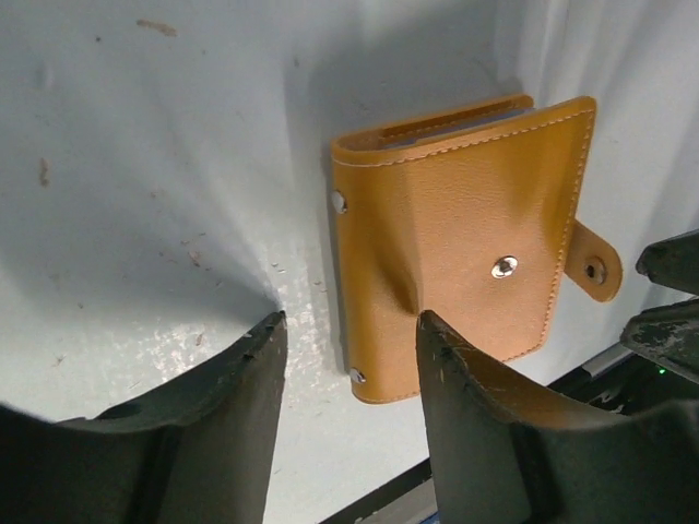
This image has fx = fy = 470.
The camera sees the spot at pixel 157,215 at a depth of 4.4 inches.
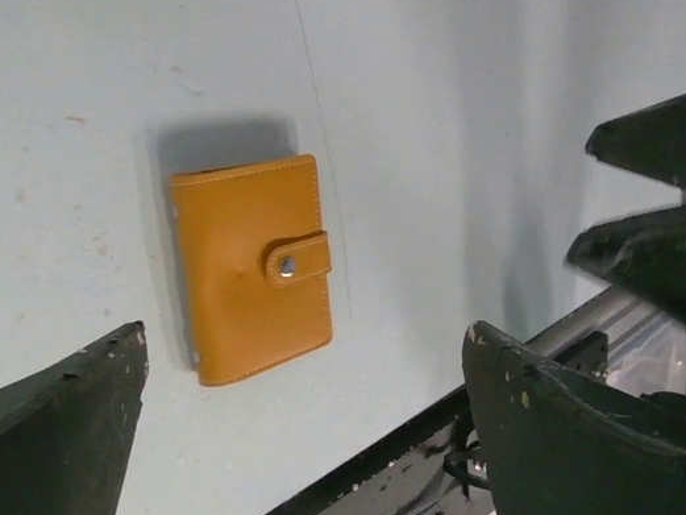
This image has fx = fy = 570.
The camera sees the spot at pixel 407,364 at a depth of 15.1 inches.
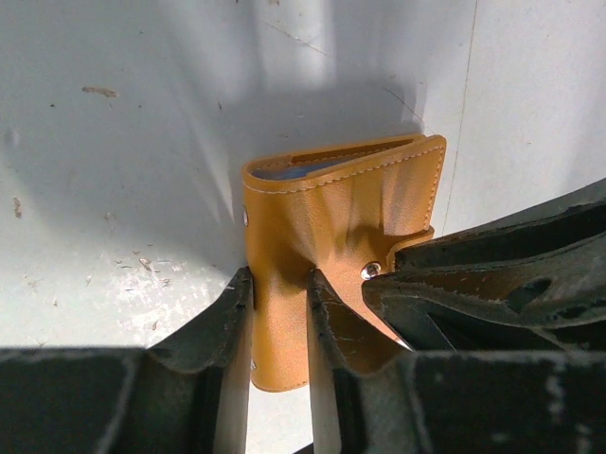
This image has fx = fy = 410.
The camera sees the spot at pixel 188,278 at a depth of 5.5 inches.
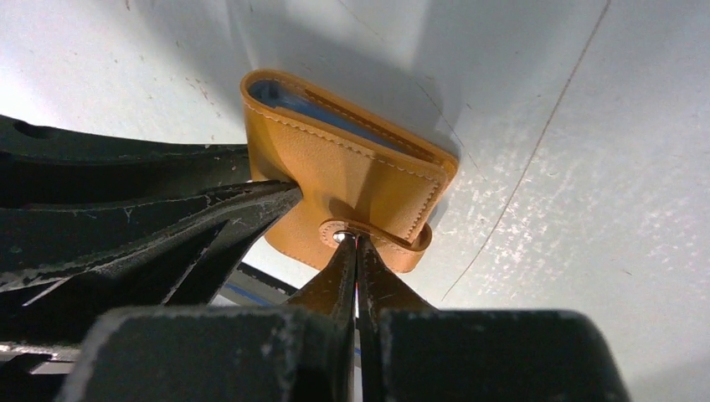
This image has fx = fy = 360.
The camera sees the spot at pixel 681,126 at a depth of 3.2 inches.
